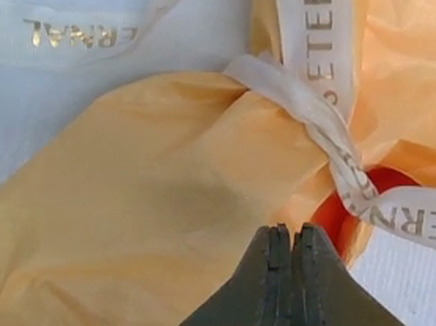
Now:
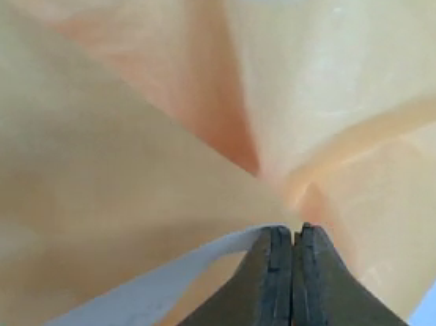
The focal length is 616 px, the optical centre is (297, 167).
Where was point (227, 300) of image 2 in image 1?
on the gripper
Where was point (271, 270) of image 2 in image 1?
on the gripper
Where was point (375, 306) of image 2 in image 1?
on the gripper
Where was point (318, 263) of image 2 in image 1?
on the gripper
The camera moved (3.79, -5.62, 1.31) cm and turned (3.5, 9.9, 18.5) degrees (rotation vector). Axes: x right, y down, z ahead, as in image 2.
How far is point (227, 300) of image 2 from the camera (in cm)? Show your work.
Same point in image 1: it moves with the camera, so can't triangulate
Depth by eye ≈ 9.7 cm
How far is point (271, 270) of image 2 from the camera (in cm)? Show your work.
Same point in image 1: it moves with the camera, so can't triangulate
Depth by eye ≈ 11.0 cm
